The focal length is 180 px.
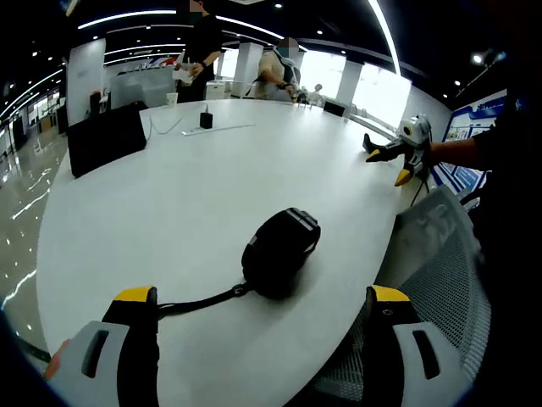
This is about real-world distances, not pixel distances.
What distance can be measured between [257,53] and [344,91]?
10.003 ft

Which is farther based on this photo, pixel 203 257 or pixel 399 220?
pixel 399 220

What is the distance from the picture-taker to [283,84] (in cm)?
135.9

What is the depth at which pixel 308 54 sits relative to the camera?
13.495ft

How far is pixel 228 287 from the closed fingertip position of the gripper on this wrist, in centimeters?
9.6

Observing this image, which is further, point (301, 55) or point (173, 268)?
point (301, 55)

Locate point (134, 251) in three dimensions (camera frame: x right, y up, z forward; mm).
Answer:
(-180, -61, 189)

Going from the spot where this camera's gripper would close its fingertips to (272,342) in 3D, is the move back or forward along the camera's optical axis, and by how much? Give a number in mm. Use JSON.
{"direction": "forward", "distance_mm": 33}

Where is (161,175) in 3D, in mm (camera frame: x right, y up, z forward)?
(-220, 65, 323)

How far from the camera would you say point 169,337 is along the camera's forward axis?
127 millimetres

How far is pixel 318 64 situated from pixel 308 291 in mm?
6231

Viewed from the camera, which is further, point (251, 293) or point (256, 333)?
point (251, 293)

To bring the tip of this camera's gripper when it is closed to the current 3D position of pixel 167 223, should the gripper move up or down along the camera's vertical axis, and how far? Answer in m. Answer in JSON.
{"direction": "up", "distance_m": 0.033}

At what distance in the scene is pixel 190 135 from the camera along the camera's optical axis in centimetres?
50.5

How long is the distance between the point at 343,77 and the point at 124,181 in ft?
19.148

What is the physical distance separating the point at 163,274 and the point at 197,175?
0.723ft

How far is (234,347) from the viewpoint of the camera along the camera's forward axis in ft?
0.452

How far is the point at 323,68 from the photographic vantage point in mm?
4129

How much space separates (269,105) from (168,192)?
3.849ft

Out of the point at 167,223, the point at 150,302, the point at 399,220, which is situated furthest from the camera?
the point at 399,220

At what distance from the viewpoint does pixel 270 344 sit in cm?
14.6

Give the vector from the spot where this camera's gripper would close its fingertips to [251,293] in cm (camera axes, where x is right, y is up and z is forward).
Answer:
(-2.2, -4.2, 7.3)

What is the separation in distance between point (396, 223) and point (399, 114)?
17.038ft

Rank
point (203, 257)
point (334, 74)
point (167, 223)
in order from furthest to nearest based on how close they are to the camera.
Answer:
point (334, 74) → point (167, 223) → point (203, 257)

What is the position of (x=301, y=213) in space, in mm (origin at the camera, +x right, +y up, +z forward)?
(34, -7, 175)

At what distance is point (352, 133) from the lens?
1.059 m

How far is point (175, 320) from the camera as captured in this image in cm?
14.4
